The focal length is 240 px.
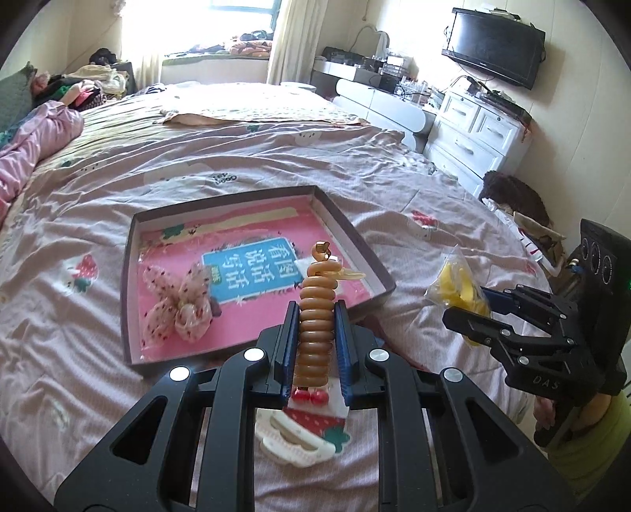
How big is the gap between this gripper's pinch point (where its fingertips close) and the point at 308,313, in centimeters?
2.3

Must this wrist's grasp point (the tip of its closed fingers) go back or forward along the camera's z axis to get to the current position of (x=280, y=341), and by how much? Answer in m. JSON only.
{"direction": "back", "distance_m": 0.044}

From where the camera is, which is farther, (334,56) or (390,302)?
(334,56)

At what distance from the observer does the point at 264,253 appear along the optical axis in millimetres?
316

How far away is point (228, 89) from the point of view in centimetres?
111.4

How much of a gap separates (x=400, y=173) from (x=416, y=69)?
1.817 metres

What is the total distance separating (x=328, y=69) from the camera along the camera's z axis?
2.022 metres

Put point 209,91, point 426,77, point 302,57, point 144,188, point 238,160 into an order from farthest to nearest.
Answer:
point 302,57
point 426,77
point 209,91
point 238,160
point 144,188

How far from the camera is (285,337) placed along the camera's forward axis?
89 mm

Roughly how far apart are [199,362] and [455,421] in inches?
8.02

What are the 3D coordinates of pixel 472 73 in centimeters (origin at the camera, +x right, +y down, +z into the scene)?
(112.2, -126.7, 109.5)

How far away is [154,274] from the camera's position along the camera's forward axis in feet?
0.742

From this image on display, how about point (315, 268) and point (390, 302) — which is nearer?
point (315, 268)

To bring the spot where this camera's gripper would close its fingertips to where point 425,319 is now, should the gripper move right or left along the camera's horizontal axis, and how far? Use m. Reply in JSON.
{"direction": "right", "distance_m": 0.144}

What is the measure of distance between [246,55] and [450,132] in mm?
2219

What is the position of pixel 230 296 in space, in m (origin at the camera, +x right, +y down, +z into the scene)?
(-0.096, 0.051, 0.261)

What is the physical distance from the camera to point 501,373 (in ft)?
0.764

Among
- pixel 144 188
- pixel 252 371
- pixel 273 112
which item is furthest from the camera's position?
pixel 273 112

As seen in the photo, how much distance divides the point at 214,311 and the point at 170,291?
0.054 m

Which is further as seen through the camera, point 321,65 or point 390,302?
point 321,65

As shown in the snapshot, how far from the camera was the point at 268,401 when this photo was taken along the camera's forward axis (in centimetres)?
6.5

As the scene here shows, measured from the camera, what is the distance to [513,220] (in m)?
0.866

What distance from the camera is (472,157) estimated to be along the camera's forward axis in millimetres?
1111

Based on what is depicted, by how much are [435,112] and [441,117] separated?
7.6 centimetres

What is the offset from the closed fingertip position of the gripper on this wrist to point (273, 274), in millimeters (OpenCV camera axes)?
(-51, -6, 165)

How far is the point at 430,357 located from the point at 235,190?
40.1 centimetres

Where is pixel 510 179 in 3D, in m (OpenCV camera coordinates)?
(1.088, -0.400, 0.980)
